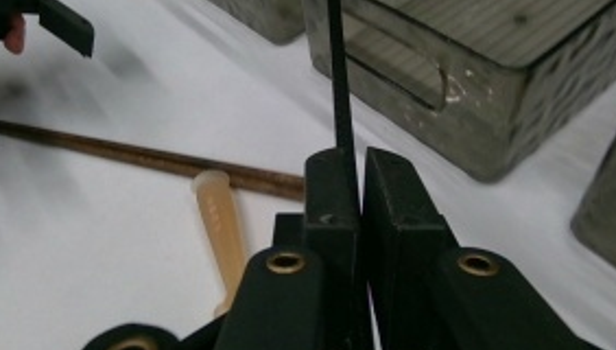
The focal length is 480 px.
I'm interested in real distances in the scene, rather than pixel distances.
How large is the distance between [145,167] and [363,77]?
0.462ft

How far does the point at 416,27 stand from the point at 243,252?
133mm

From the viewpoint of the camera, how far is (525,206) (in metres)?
0.230

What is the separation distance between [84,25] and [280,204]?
0.570 ft

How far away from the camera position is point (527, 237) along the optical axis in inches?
8.68

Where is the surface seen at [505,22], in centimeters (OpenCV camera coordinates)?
(13.5, -10.4, 31.8)

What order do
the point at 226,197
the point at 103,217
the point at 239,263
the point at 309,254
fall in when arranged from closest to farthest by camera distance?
the point at 309,254 < the point at 239,263 < the point at 226,197 < the point at 103,217

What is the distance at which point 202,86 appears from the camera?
12.81 inches

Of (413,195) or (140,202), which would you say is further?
(140,202)

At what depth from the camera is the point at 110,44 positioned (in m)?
0.376

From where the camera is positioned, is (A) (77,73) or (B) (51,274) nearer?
(B) (51,274)

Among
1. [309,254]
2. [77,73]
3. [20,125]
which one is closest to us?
[309,254]

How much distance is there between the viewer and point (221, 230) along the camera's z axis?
231mm

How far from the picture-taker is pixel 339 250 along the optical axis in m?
0.076

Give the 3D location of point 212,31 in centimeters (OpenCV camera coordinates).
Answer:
(-7.4, -11.2, 36.5)

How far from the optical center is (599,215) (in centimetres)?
19.5

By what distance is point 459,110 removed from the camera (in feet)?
0.728

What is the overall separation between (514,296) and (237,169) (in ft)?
0.701

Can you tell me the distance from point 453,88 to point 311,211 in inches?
6.18

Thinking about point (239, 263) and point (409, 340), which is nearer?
point (409, 340)

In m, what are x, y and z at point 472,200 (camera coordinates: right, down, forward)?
(0.082, 0.012, 0.237)

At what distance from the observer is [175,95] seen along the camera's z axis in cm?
32.4
